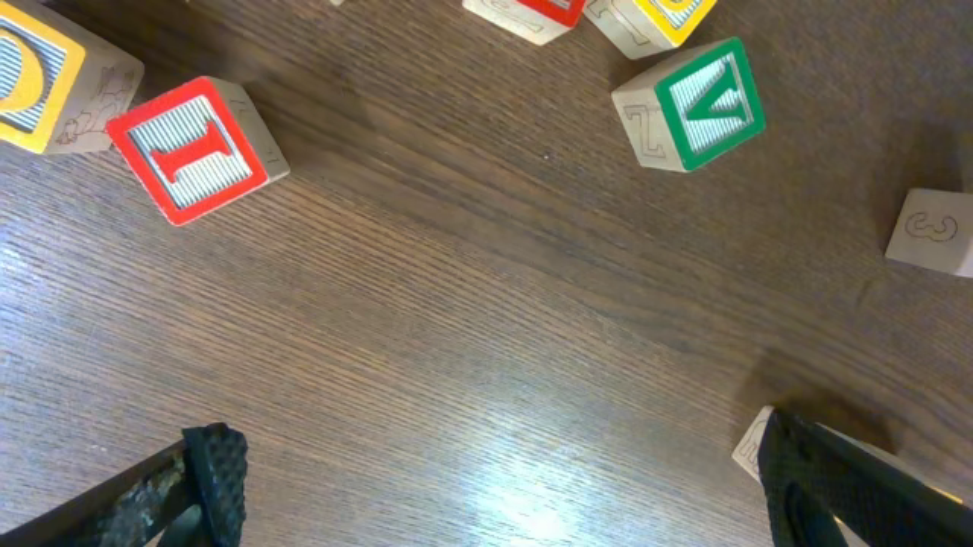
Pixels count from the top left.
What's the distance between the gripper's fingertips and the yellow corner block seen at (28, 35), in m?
Measured from the fingertips, the yellow corner block seen at (28, 35) is 0.141 metres away.
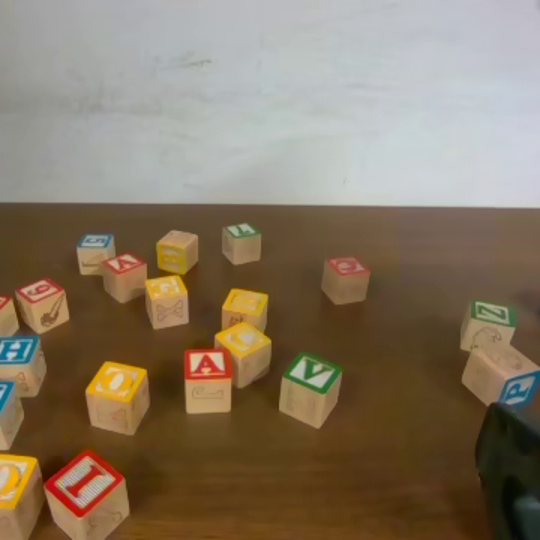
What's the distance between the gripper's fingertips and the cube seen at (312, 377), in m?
Measured from the fingertips, the cube seen at (312, 377) is 0.225 metres away.
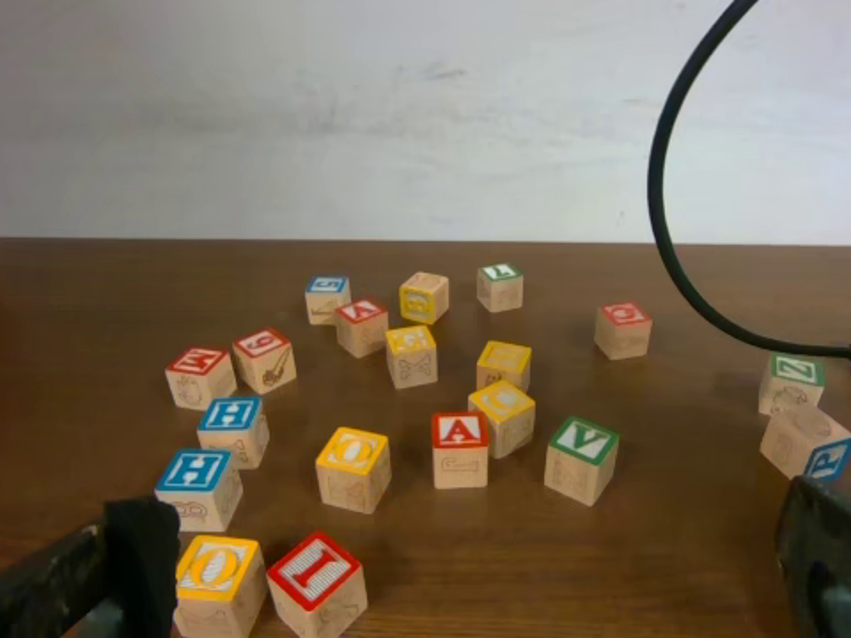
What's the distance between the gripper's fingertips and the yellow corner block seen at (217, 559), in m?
Measured from the fingertips, the yellow corner block seen at (217, 559) is 0.198 metres away.
